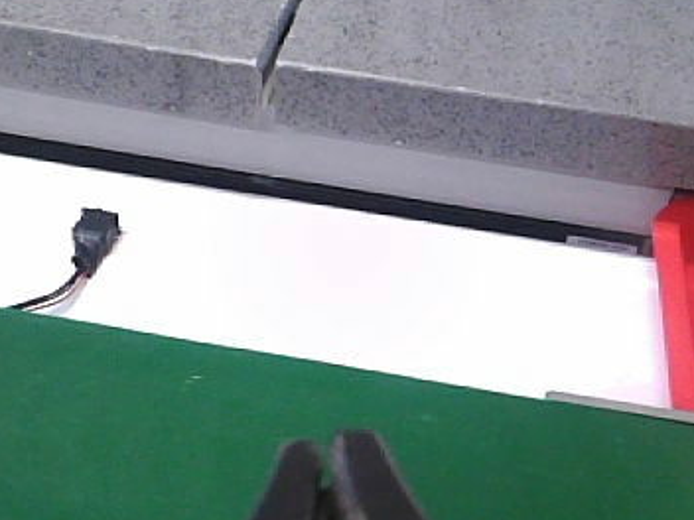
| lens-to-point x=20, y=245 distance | 516 mm |
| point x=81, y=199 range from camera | 545 mm |
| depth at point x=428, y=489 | 344 mm |
